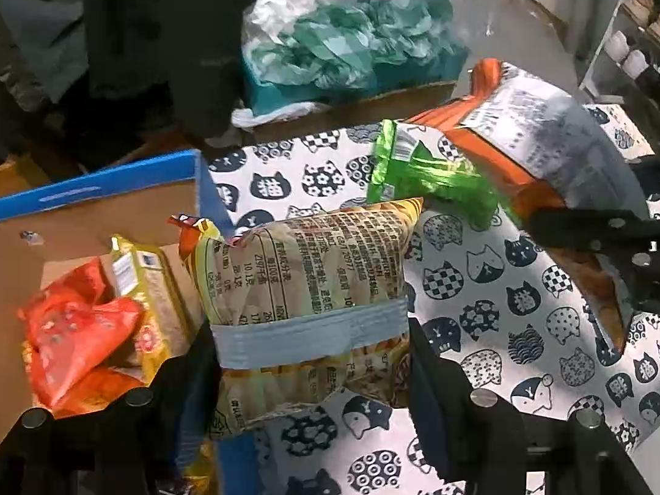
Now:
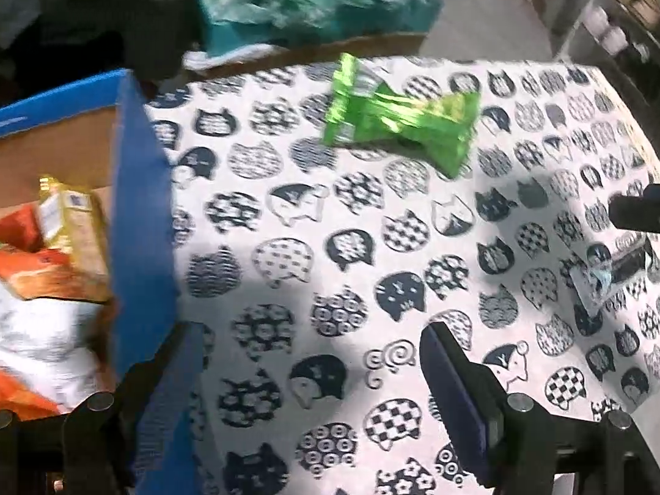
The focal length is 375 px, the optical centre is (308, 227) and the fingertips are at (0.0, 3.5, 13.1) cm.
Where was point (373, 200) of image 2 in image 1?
[414, 253]
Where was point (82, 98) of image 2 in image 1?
[156, 173]
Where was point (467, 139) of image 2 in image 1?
[496, 191]
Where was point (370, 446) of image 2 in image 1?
[412, 470]
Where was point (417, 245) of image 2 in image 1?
[453, 292]
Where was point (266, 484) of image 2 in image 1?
out of view
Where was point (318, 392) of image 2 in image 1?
[368, 424]
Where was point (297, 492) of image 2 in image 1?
out of view
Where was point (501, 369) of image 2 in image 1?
[527, 400]
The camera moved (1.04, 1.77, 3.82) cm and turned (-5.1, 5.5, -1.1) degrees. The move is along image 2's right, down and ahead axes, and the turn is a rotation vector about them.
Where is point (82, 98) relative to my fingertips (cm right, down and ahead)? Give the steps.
Same point in image 1: (156, 173)
Lens distortion: too large to triangulate
Estimated depth ≈ 18.6 cm
Right of the camera ≈ -13.6 cm
Down from the camera ≈ -7.8 cm
From the fingertips = (right, down, depth) - fingertips = (-13.6, -7.8, 18.6) - (0.0, 3.5, 13.1) = (-13.6, -11.3, 5.5) cm
Is that point where the fingertips would close? no
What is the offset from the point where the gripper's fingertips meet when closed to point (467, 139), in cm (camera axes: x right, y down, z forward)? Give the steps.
Same point in image 1: (496, 191)
Lens distortion: too large to triangulate
Estimated depth ≈ 31.0 cm
Right of the camera ≈ 14.3 cm
Down from the camera ≈ -8.0 cm
From the fingertips = (right, down, depth) - fingertips = (14.3, -8.0, 31.0) - (0.0, 3.5, 13.1) = (14.3, -11.5, 17.9) cm
Is that point where the fingertips would close? no
